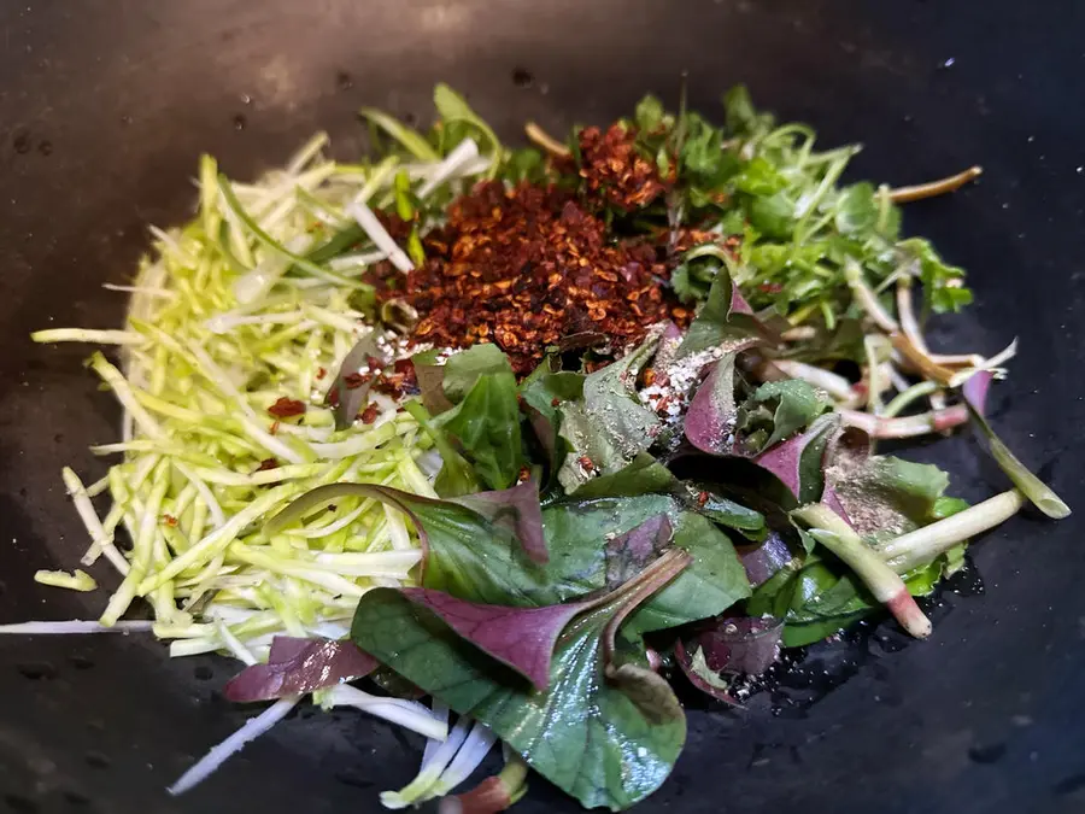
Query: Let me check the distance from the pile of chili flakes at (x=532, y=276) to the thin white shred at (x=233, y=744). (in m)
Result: 0.123
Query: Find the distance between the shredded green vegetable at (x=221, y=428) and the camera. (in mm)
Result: 241
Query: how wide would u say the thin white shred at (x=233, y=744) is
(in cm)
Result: 0.3
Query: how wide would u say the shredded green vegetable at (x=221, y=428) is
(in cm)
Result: 9.9
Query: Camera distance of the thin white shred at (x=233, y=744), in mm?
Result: 201
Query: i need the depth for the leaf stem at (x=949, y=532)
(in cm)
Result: 22.0
